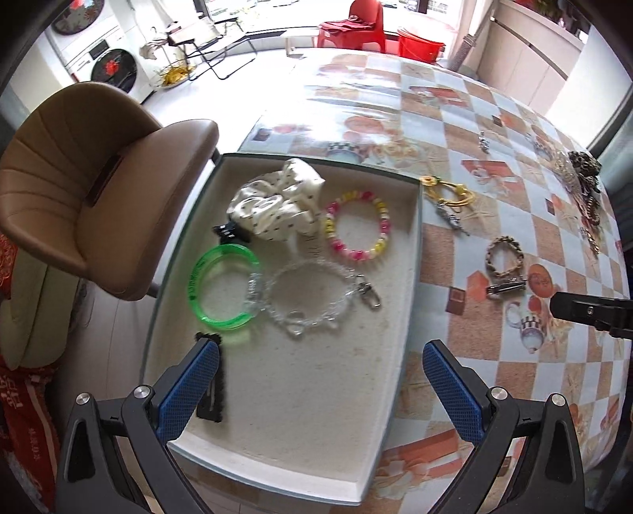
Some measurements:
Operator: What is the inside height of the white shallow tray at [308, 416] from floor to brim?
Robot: 1.0 inches.
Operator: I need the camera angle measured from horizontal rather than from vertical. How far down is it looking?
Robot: 69°.
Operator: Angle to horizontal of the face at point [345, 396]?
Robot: 2°.
